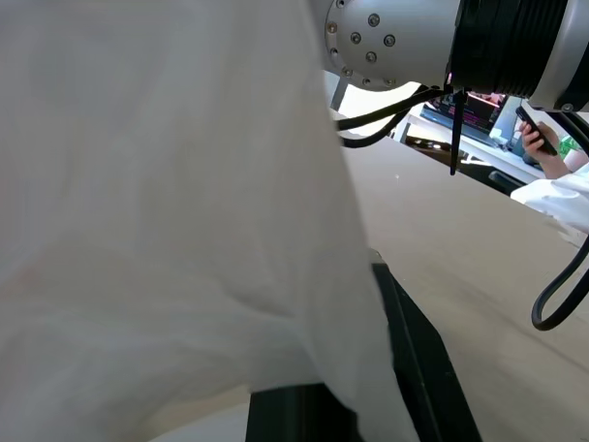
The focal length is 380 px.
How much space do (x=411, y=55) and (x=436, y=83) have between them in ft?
0.06

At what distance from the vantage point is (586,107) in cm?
16.2

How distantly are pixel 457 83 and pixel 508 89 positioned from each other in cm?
2.2

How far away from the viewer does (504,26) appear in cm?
15.7

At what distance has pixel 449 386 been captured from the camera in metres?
0.06

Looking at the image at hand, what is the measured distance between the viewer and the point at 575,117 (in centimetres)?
19.4

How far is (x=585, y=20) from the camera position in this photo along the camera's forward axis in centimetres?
14.6

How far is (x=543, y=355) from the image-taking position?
241mm

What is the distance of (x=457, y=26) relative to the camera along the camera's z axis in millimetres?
164

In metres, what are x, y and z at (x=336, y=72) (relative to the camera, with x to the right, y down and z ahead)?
(0.023, -0.080, 0.206)

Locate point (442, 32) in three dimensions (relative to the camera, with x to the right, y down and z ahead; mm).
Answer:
(65, -83, 168)

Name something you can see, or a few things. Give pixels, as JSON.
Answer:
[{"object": "bag", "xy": [158, 205]}]

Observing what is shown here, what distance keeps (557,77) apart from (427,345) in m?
0.15

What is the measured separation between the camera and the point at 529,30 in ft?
0.51
